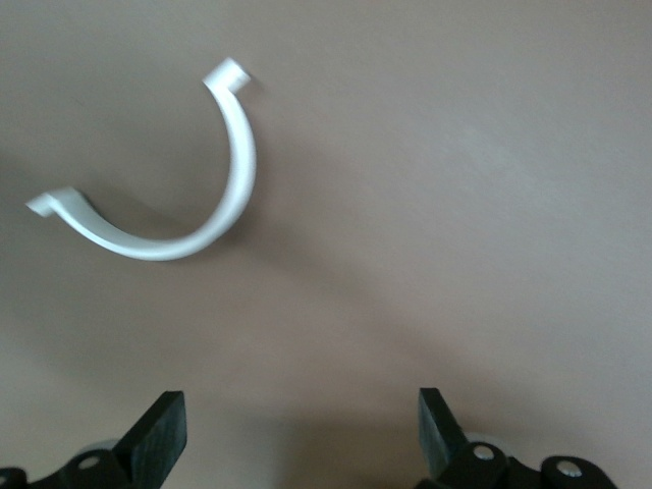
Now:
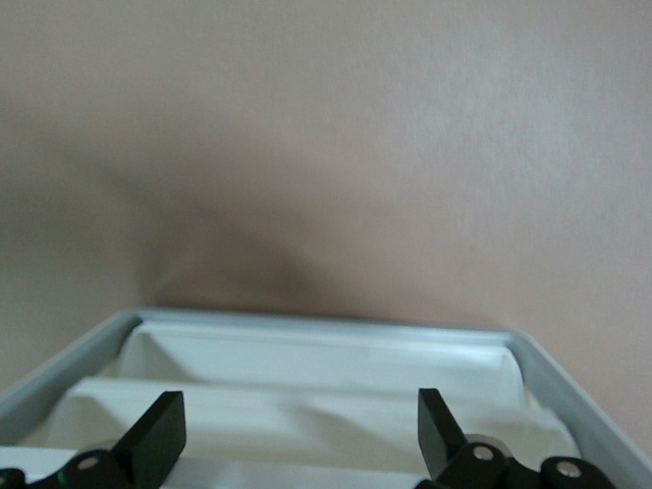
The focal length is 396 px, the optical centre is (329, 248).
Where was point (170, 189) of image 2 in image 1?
[301, 448]
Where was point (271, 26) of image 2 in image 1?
[380, 359]
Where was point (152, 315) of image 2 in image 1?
out of view
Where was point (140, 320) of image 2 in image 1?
out of view
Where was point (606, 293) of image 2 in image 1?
out of view
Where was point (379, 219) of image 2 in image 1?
hidden
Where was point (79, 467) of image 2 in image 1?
on the gripper
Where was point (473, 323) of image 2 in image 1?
out of view
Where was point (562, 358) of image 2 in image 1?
out of view
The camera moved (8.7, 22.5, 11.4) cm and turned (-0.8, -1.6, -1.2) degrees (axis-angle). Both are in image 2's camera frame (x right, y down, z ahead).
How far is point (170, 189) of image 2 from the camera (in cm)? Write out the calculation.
In image 1: (301, 448)
Lens distortion: small
With the camera's turn undone = (301, 448) rotated by (0.8, 1.6, 1.2) degrees = (308, 440)
Shift in y = 440 − 189 = 251 px
Pixels from centre = 440 − 248 = 192 px
Depth = (focal length × move down − pixels from centre × move ahead) / shift = (396 × 22.5 − 192 × 11.4) / 251 = (8910 − 2188.8) / 251 = 6721.2 / 251 = 26.8 cm
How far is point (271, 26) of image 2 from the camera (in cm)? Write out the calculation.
In image 1: (380, 359)
Lens distortion: small
With the camera's turn undone = (380, 359) rotated by (0.8, 1.6, 1.2) degrees = (389, 355)
Shift in y = 355 − 26 = 329 px
Pixels from centre = 355 − 248 = 107 px
Depth = (focal length × move down − pixels from centre × move ahead) / shift = (396 × 22.5 − 107 × 11.4) / 329 = (8910 − 1219.8) / 329 = 7690.2 / 329 = 23.4 cm
